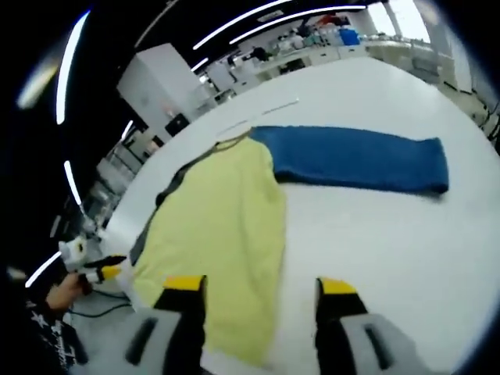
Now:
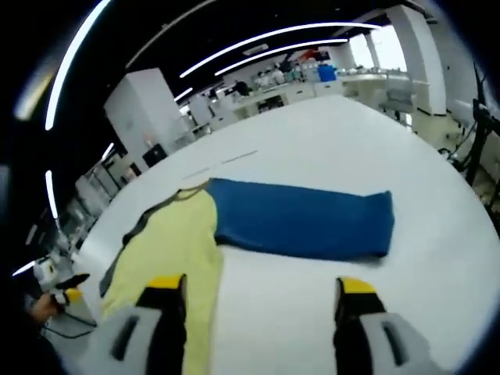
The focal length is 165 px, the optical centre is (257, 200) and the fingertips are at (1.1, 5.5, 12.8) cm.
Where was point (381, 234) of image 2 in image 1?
[439, 173]
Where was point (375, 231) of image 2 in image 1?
[433, 170]
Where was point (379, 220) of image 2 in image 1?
[434, 161]
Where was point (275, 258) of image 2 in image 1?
[340, 190]
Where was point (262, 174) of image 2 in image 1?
[307, 121]
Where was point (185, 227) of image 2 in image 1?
[233, 173]
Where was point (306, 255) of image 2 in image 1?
[372, 188]
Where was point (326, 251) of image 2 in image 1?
[390, 185]
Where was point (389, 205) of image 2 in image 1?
[441, 149]
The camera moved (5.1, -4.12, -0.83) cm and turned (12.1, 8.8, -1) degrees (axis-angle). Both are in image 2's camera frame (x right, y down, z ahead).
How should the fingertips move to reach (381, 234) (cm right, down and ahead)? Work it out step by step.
Match in image 1: (439, 173)
Lens distortion: too large to triangulate
Depth by eye ≈ 14.2 cm
Right of the camera ≈ 13.7 cm
Down from the camera ≈ 3.7 cm
Offset = (right, down, depth) − fingertips = (13.7, 3.7, 14.2) − (1.1, 5.5, 12.8) = (12.6, -1.8, 1.4) cm
Between the fingers? no
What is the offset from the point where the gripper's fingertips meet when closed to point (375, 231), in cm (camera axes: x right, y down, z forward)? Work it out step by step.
Match in image 1: (433, 170)
Lens distortion: too large to triangulate
Depth by eye ≈ 14.9 cm
Right of the camera ≈ 13.2 cm
Down from the camera ≈ 3.5 cm
Offset = (right, down, depth) − fingertips = (13.2, 3.5, 14.9) − (1.1, 5.5, 12.8) = (12.1, -2.0, 2.1) cm
Between the fingers? no
